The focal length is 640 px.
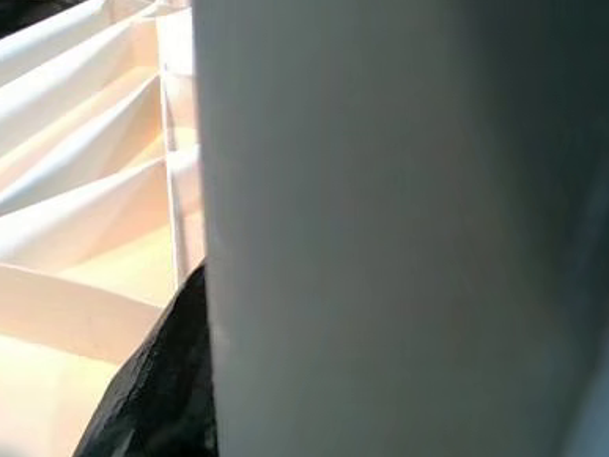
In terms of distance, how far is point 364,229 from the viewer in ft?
0.190

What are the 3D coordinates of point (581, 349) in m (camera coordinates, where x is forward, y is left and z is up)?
(0.054, -0.024, -0.010)

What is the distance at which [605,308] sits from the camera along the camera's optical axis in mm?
52

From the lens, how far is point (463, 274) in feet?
0.180

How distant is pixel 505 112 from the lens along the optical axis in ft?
0.158

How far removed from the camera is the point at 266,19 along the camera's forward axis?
0.053m

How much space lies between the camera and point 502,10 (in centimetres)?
4.5

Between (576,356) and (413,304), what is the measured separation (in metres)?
0.015

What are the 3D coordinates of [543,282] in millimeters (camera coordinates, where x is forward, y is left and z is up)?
(52, -20, -5)

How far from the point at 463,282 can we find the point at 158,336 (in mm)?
38

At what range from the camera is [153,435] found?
0.209ft

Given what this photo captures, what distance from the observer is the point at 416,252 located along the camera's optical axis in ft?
0.184

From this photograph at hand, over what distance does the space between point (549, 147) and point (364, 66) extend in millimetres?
16

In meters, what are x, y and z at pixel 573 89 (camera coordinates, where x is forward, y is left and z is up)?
(0.045, -0.020, 0.010)

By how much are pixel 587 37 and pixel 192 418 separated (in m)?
0.050

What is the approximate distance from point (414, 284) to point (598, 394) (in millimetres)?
19

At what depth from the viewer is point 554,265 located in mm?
52
